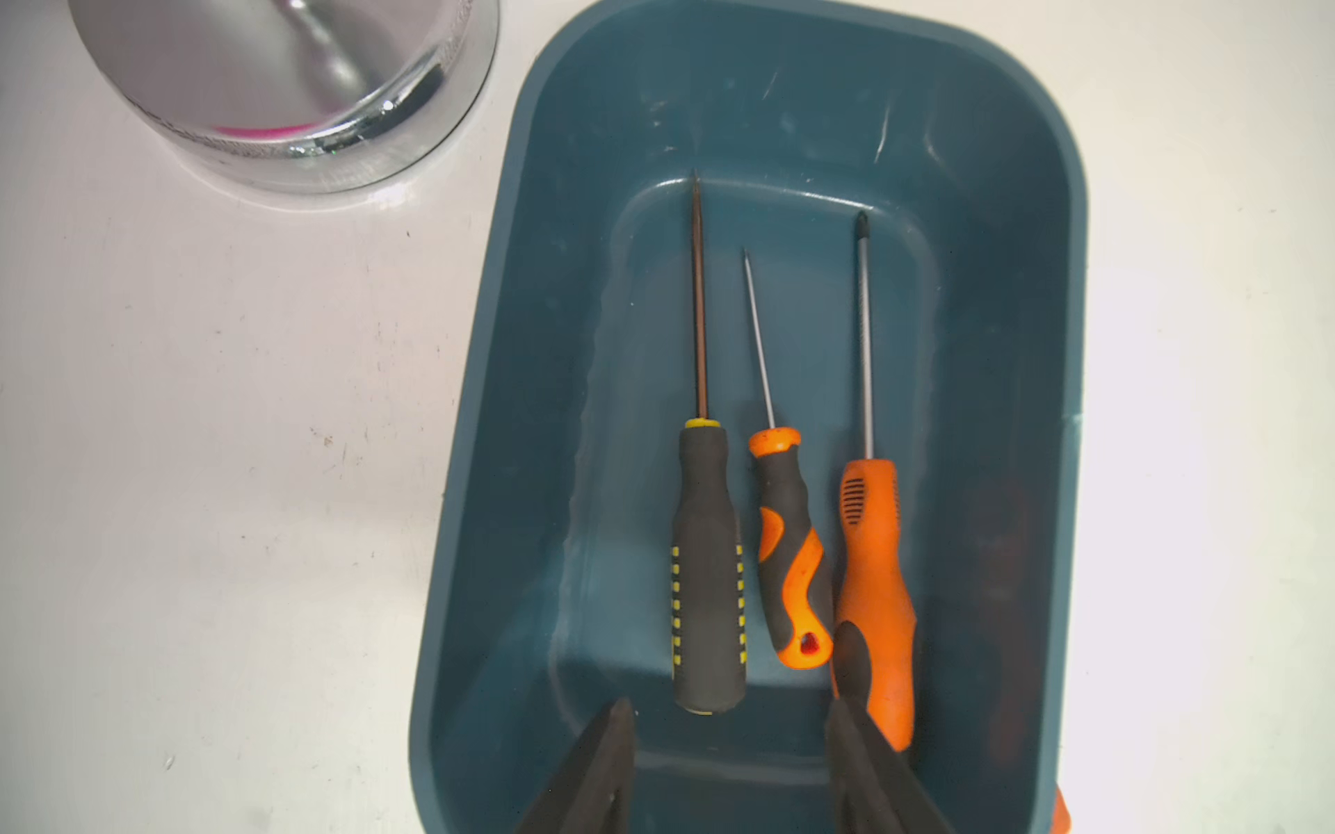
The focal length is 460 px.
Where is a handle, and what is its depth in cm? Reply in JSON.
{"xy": [795, 568], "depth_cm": 16.0}
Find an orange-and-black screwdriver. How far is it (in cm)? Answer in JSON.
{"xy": [873, 615], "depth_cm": 16.0}
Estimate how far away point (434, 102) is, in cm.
18.2
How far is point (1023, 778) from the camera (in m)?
0.13
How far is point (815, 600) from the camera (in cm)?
15.9
